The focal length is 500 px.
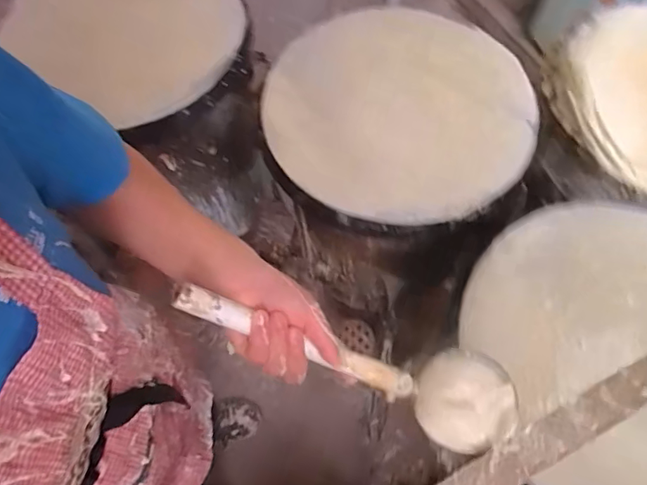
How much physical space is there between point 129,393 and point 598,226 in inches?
21.91

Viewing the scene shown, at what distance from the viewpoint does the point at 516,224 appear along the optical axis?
632 mm

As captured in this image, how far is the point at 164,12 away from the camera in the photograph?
88.2 cm

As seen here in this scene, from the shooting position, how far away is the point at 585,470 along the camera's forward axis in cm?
52.9

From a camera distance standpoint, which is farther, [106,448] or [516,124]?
[516,124]

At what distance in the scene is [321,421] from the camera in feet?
4.246

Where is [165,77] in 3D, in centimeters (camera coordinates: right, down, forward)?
(-29.4, -30.7, 92.6)

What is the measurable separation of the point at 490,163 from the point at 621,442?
1.180ft

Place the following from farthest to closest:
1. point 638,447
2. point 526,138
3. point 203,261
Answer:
point 526,138 > point 638,447 > point 203,261

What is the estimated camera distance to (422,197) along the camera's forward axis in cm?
65.4

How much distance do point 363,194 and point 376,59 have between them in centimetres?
20.5

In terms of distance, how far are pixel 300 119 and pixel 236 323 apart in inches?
16.03

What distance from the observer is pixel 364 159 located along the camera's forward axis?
68.0cm

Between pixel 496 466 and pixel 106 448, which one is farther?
pixel 106 448

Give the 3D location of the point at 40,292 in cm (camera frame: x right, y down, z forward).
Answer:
(-16.3, 2.9, 28.7)

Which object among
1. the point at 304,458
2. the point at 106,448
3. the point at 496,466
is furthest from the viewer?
the point at 304,458

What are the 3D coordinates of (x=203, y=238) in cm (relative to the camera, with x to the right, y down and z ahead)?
(-9.9, -0.3, 40.9)

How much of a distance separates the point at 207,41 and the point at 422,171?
475 mm

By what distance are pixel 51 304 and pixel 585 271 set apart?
54.8 centimetres

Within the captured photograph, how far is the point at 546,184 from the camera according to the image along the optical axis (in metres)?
0.884

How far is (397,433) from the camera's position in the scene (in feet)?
4.158

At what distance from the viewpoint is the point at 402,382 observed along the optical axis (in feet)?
1.514

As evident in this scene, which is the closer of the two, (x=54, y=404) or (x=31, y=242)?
(x=31, y=242)
